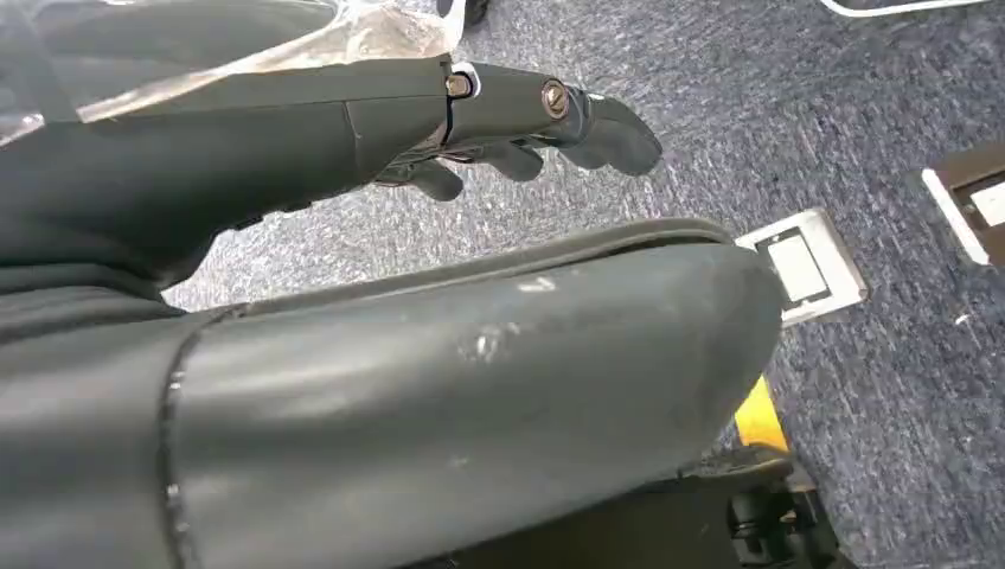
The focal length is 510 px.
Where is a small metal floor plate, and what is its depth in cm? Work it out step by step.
Location: (797, 242)
Edge pixels: (779, 222), (827, 312)
Span in pixels = √((827 − 779)² + (312 − 222)²) = 102 px
Physical span ≈ 12.4 cm
Depth = focal length × physical span ÷ span in pixels = 510 × 12.4 ÷ 102 = 62.0 cm
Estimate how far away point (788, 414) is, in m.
0.578
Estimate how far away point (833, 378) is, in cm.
56.6
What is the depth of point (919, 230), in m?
0.569
